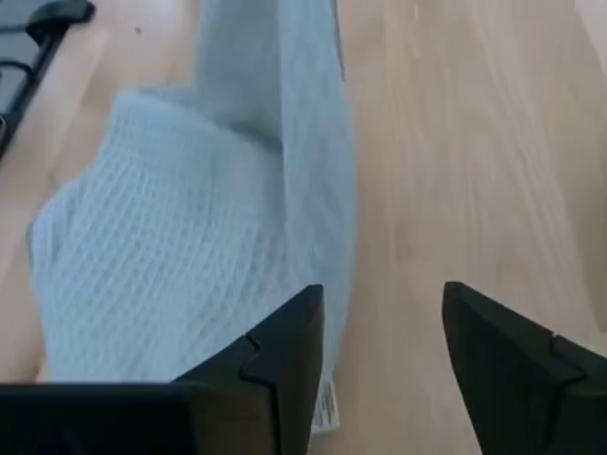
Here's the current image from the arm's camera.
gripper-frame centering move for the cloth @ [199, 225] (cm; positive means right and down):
-9, 2
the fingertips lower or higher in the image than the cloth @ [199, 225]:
lower
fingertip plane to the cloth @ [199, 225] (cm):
12
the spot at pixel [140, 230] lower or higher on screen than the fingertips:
higher
